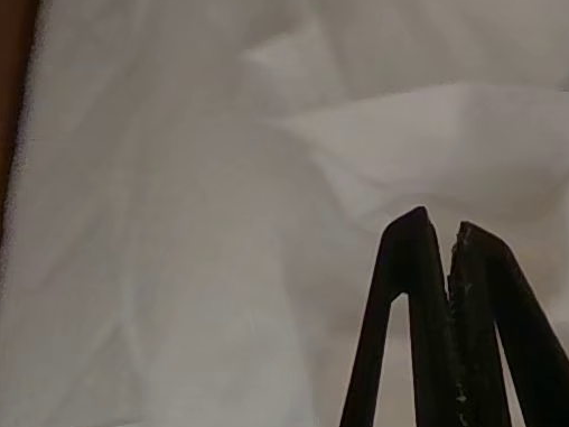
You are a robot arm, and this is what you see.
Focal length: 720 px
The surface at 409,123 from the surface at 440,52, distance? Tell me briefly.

Estimated: 4.3 cm.

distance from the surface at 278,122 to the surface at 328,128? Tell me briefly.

Around 3.5 cm, point to point.

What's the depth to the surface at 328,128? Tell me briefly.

Estimated at 37.4 cm.

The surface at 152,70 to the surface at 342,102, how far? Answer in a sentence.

It's about 20.1 cm.

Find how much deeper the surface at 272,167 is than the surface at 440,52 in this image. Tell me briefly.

7.6 cm farther.

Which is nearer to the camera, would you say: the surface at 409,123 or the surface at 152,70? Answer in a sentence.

I'd say the surface at 409,123.

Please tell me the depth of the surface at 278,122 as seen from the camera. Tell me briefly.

39.8 cm or so.

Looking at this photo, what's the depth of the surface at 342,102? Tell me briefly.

Estimated at 37.6 cm.

